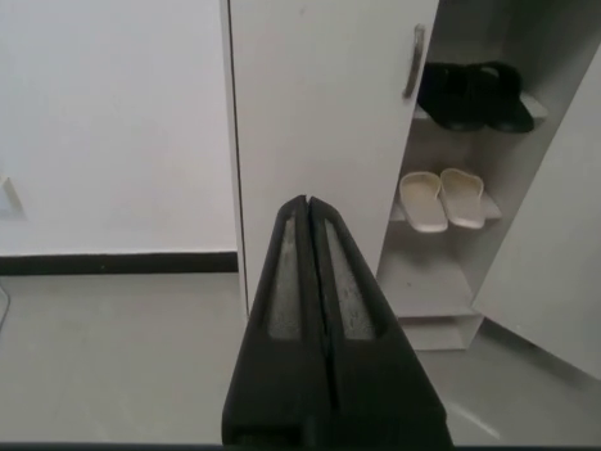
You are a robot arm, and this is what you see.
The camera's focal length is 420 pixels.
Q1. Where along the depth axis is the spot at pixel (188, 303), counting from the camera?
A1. 100.5 cm.

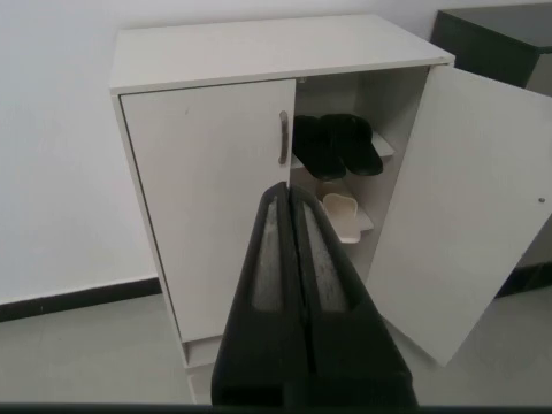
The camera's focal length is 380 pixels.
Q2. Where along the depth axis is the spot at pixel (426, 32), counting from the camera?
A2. 82.6 cm.

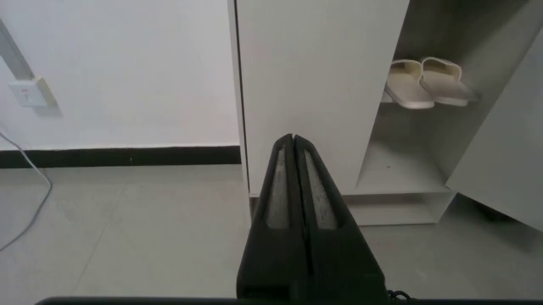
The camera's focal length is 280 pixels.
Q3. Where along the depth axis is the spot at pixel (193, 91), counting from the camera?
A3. 73.2 cm.

